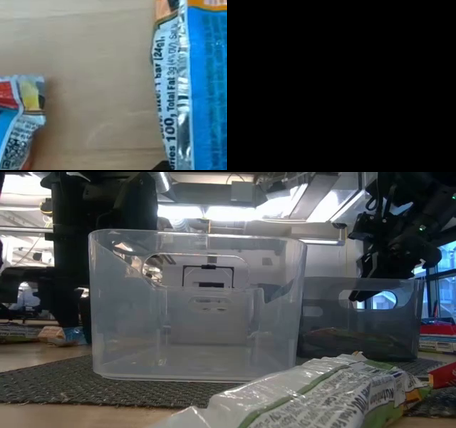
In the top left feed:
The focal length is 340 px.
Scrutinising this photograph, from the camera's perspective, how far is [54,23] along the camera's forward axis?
0.12m

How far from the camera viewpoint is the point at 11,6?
126 millimetres

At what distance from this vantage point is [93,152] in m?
0.12

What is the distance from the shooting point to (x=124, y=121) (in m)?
0.12

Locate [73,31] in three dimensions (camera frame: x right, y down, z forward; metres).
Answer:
(-0.013, -0.018, 0.121)

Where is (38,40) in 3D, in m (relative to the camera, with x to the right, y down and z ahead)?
(-0.025, -0.015, 0.124)

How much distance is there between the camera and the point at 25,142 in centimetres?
11.2

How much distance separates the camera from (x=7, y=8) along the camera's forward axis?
12.6cm

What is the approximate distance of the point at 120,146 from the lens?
4.62 inches

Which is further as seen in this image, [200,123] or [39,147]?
[39,147]

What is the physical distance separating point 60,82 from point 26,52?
0.02 meters

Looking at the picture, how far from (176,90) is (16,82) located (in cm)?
5.4

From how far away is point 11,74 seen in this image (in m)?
0.12

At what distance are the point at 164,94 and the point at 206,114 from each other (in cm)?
1.4

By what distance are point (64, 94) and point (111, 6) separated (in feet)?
0.11

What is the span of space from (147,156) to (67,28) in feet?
0.17

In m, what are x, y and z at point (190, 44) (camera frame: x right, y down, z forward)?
(0.020, -0.011, 0.087)

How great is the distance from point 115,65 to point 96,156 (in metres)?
0.03

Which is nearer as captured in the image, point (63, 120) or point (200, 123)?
point (200, 123)

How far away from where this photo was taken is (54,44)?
0.402ft

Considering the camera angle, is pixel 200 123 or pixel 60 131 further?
pixel 60 131
